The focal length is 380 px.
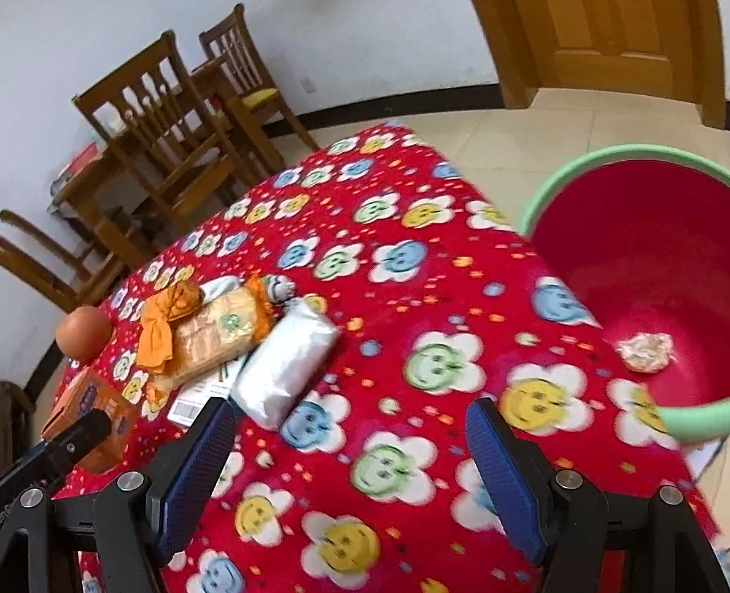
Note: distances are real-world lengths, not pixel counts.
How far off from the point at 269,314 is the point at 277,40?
7.014 feet

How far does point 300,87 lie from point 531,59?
1.32 m

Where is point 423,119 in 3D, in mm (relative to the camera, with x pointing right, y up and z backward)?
(286, 858, -1688)

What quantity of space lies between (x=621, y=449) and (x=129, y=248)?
4.546ft

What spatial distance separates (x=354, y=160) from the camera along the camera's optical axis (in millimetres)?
381

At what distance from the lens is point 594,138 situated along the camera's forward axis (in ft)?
3.60

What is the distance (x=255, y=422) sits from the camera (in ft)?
0.69

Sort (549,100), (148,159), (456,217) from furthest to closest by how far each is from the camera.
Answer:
(549,100), (148,159), (456,217)

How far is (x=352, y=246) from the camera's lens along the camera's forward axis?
28.0 cm

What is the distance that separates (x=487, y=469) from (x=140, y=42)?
115.41 inches

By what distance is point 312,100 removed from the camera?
204.7cm

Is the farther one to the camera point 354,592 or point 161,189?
point 161,189

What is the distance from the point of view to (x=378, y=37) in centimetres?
148.4

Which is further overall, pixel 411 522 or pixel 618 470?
pixel 411 522

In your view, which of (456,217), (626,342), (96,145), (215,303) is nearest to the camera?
(215,303)

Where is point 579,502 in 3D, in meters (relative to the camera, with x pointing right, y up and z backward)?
(0.045, -0.043, -0.061)

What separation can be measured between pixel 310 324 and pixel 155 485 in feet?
0.45

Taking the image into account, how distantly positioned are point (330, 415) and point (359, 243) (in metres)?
0.13

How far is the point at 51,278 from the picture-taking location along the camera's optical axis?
1172mm

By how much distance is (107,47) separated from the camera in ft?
5.44

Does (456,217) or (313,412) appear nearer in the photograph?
(313,412)

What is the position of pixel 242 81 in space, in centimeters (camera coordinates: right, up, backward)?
(-62.2, 111.1, -165.7)

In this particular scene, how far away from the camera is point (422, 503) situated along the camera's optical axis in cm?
14.2
